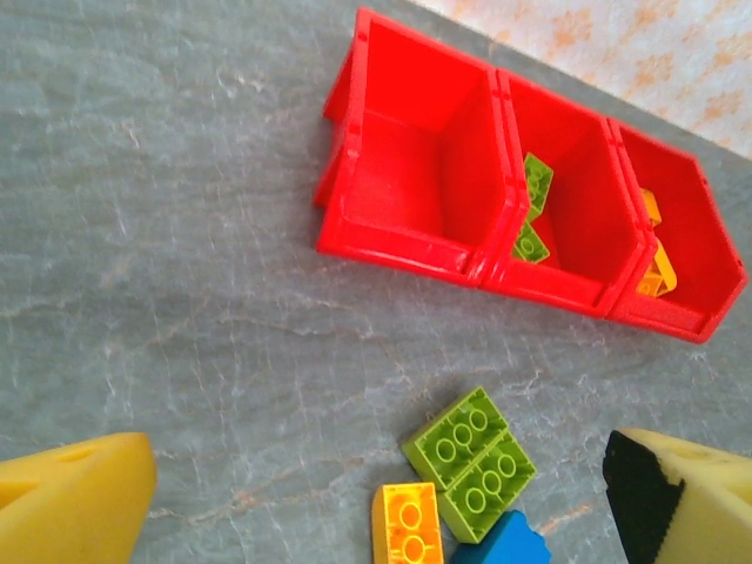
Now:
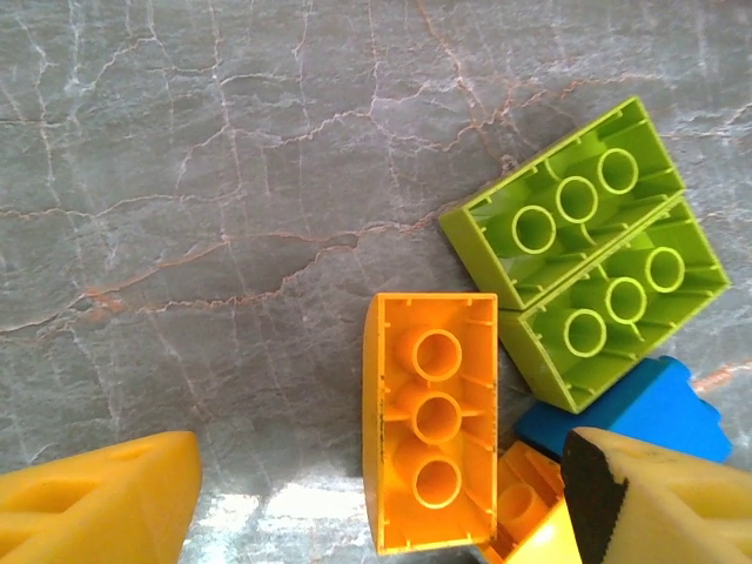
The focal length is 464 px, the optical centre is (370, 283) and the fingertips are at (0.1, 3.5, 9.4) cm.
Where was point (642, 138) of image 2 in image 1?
[486, 404]
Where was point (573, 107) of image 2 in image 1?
[456, 386]
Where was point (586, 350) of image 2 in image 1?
[477, 509]
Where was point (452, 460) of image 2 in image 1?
out of view
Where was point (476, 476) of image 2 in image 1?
out of view
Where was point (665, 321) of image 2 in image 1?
[511, 492]
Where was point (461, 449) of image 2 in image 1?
out of view
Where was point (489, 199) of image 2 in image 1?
[425, 437]
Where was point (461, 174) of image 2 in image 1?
[407, 422]
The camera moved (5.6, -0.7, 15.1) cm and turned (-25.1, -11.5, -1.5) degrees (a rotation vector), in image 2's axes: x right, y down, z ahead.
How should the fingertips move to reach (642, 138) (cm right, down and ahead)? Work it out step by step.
Match in image 1: (486, 404)
Lens distortion: small
Corrected for the turn = (486, 404) rotated by (25.1, 11.5, 1.5) degrees = (589, 202)
Shift in y = 202 - 138 = 64 px
Pixels from centre = 202 - 283 = -81 px
Depth = (focal length * move down - pixels from centre * move ahead) / shift = (464 * (-0.7) - (-81) * 15.1) / 64 = (-324.8 - (-1223.1)) / 64 = 898.3 / 64 = 14.0 cm
Right of the camera = (x - centre x) * depth / focal length = (642 - 370) * 14.0 / 464 = 8.2 cm
Down from the camera = (y - centre y) * depth / focal length = (138 - 283) * 14.0 / 464 = -4.4 cm
From the fingertips = (right, down, depth) - fingertips = (8.2, -4.4, 14.0) - (0.1, 3.5, 9.4) = (8.1, -7.9, 4.6) cm
Is that point where the fingertips would close? no
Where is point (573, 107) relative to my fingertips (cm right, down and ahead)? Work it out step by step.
Match in image 1: (456, 386)
Lens distortion: small
Corrected for the turn = (456, 386) rotated by (25.1, 11.5, 1.5) degrees = (559, 182)
Shift in y = 182 - 107 = 75 px
Pixels from centre = 182 - 283 = -101 px
Depth = (focal length * move down - pixels from centre * move ahead) / shift = (464 * (-0.7) - (-101) * 15.1) / 75 = (-324.8 - (-1525.1)) / 75 = 1200.3 / 75 = 16.0 cm
Right of the camera = (x - centre x) * depth / focal length = (573 - 370) * 16.0 / 464 = 7.0 cm
Down from the camera = (y - centre y) * depth / focal length = (107 - 283) * 16.0 / 464 = -6.1 cm
From the fingertips = (right, down, depth) - fingertips = (7.0, -6.1, 16.0) - (0.1, 3.5, 9.4) = (6.9, -9.6, 6.6) cm
Is that point where the fingertips would close? no
